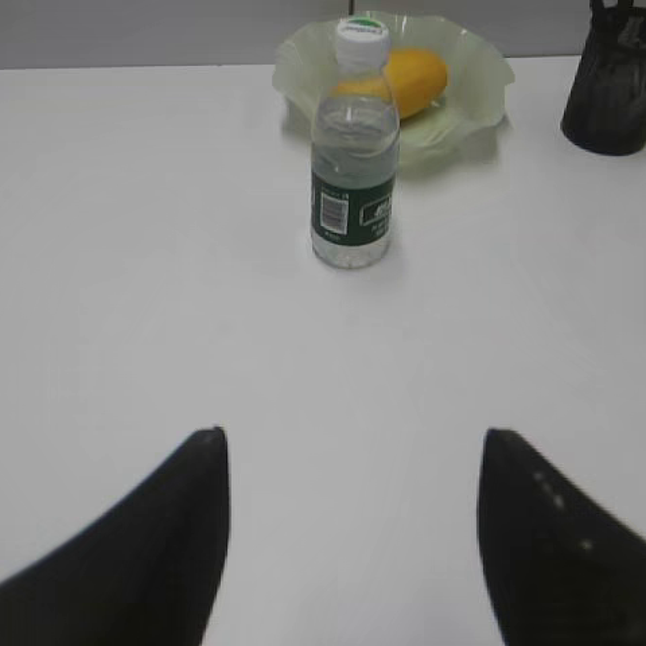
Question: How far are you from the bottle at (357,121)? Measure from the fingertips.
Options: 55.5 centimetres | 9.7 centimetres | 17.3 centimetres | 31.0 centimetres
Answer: 31.0 centimetres

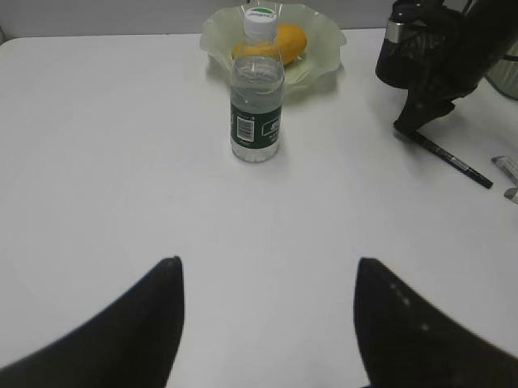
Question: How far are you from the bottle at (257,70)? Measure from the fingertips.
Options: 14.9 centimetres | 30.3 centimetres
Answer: 30.3 centimetres

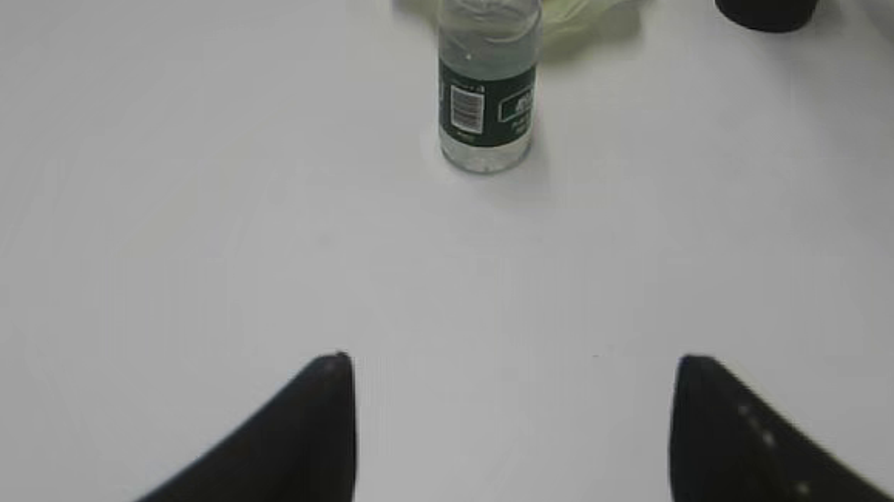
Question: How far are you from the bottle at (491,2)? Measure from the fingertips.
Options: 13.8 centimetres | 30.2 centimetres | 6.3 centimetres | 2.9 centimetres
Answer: 30.2 centimetres

